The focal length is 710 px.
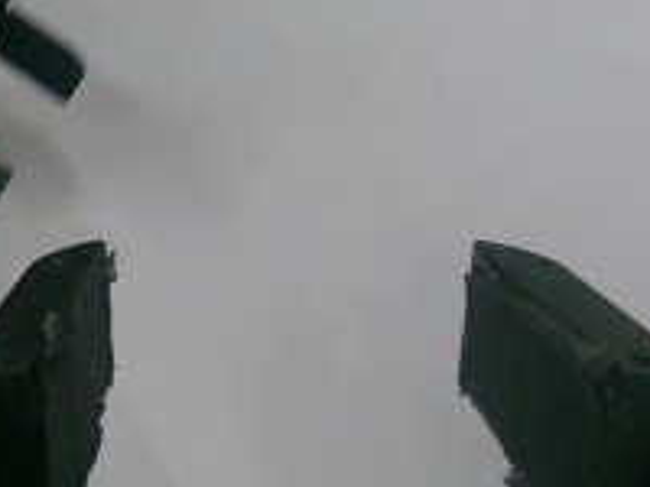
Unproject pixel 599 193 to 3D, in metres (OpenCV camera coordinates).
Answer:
(0.116, -0.021, 0.321)

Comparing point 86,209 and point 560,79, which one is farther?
point 560,79

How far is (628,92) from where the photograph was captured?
0.369 metres

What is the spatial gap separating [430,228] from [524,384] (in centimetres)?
21.8

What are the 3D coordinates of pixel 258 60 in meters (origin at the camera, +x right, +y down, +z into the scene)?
(-0.037, -0.099, 0.380)

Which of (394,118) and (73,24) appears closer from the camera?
(394,118)

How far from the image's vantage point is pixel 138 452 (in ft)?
0.753

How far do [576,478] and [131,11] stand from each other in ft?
1.293

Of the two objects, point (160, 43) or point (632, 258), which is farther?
point (160, 43)

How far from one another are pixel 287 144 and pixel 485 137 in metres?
0.092

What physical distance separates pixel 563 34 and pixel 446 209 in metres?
0.155

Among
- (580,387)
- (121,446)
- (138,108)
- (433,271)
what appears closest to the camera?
(580,387)

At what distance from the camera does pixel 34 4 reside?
1.348ft

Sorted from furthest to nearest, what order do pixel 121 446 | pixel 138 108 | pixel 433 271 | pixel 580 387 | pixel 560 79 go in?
pixel 560 79
pixel 138 108
pixel 433 271
pixel 121 446
pixel 580 387

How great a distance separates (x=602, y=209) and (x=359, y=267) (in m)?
0.108

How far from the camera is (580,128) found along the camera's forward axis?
349mm

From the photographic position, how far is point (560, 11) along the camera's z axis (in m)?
0.418

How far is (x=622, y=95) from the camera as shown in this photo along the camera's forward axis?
36.8cm

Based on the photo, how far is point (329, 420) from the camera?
242 mm

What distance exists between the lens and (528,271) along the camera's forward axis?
93 mm

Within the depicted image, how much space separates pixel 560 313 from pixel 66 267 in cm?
5.9

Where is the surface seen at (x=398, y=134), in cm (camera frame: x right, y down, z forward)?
(3.3, -5.1, 34.1)

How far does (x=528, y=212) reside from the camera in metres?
0.311
